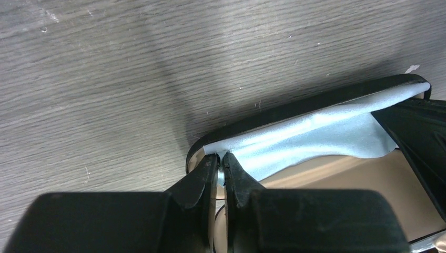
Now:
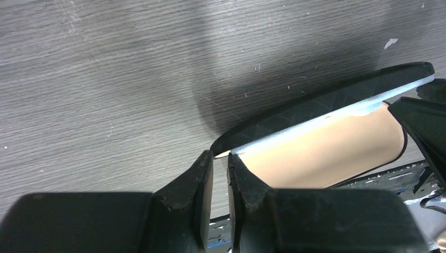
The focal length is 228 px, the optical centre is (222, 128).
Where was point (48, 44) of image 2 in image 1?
out of view
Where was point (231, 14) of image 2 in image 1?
[226, 49]
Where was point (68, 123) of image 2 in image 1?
[35, 173]
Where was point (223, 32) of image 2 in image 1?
[217, 69]
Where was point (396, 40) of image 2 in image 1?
[417, 66]
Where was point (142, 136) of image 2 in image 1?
[125, 179]
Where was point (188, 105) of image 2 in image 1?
[178, 146]
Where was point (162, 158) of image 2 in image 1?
hidden
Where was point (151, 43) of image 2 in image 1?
[128, 86]
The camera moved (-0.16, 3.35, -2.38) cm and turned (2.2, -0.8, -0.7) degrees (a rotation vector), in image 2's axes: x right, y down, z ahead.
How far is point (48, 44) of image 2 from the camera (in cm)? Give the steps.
Same point in image 1: out of view, so can't triangulate
Estimated depth ≈ 12.2 cm
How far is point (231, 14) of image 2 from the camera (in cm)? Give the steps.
Same point in image 1: (226, 49)
Lens distortion: small
Corrected for the turn = (226, 49) rotated by (-2.2, 0.8, 0.7) degrees = (230, 59)
Disparity in y = 59 - 14 = 45 px
Pixels from centre = 59 - 128 = -69 px
Depth = (focal length × move down - pixels from centre × move ahead) / disparity = (228 × 3.35 - (-69) × (-2.38)) / 45 = (763.8 - 164.22) / 45 = 599.58 / 45 = 13.3 cm
